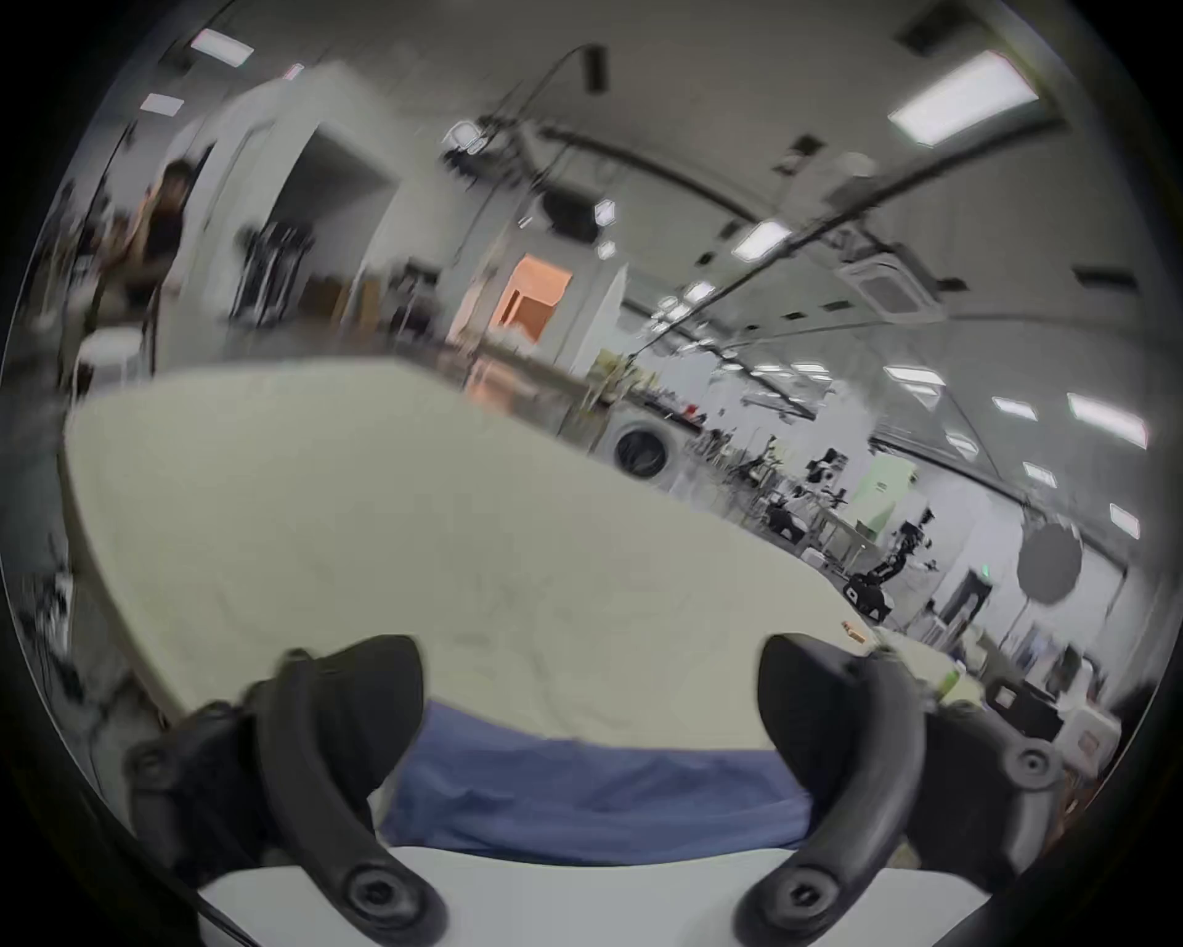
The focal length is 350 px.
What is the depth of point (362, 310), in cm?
420.4
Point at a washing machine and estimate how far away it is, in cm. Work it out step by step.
Position in the image: (642, 442)
Endpoints: (606, 425), (687, 462)
Apparent span = √((687 - 606)² + (462 - 425)²) = 89 px
Actual span ≈ 60.8 cm
Depth = focal length · actual span / apparent span = 350 · 60.8 / 89 = 239.1 cm
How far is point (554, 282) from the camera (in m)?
6.611
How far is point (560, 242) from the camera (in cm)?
618.8
